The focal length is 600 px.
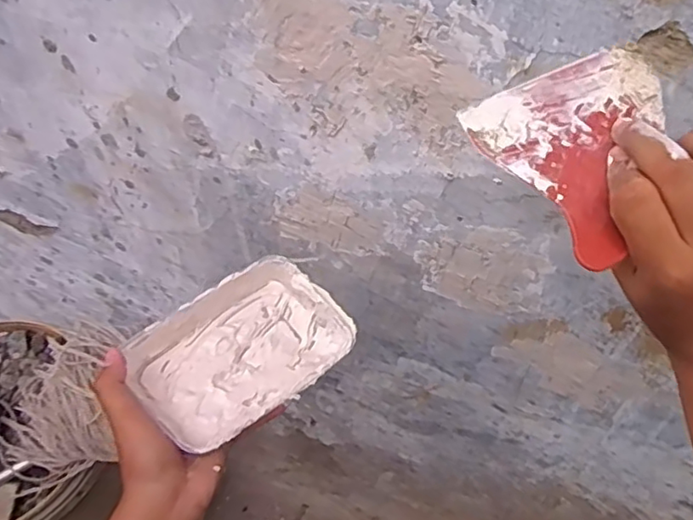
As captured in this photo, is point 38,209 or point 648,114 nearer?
point 648,114

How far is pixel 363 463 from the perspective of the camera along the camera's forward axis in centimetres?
114.6

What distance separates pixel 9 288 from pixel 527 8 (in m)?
1.036

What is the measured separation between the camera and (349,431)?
104.0 centimetres

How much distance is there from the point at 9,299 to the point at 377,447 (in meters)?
0.742

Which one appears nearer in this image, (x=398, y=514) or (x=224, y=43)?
(x=224, y=43)

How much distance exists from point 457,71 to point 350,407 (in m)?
0.658

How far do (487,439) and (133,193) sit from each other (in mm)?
586

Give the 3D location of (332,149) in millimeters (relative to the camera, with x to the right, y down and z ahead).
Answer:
(-12, -99, 545)

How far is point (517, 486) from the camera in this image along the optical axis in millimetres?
965

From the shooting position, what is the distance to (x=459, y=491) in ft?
3.534

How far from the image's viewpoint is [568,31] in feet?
1.231

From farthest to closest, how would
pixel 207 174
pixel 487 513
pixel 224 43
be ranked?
pixel 487 513 → pixel 207 174 → pixel 224 43

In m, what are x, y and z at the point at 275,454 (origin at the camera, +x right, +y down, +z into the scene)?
(-0.146, 0.409, 1.301)

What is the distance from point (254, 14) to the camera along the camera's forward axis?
466 millimetres

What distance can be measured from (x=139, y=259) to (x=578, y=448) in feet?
2.129

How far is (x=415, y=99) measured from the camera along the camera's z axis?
0.463 m

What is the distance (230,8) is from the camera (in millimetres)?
471

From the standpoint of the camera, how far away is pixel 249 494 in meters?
1.573

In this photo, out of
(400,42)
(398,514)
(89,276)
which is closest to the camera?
(400,42)

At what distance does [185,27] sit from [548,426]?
0.639 m

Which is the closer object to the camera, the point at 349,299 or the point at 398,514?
the point at 349,299

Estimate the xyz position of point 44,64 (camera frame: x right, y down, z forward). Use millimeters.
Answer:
(-285, -187, 608)
